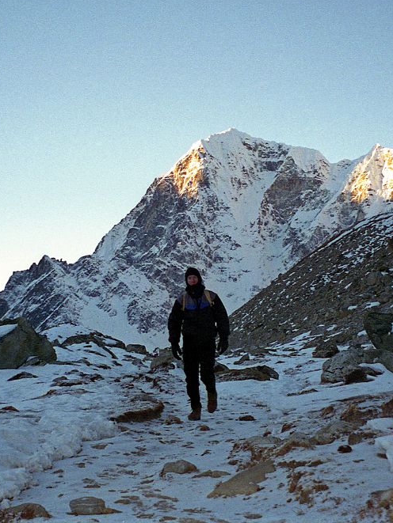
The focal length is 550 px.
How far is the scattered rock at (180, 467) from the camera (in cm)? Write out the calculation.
Edges: (159, 473), (198, 469)
Real size ≈ 40.9 cm
Size in the image = √((198 − 159)² + (473 − 469)²) = 39 px
Distance from the camera = focal length × real size / size in the image = 550 × 40.9 / 39 = 576.8 cm
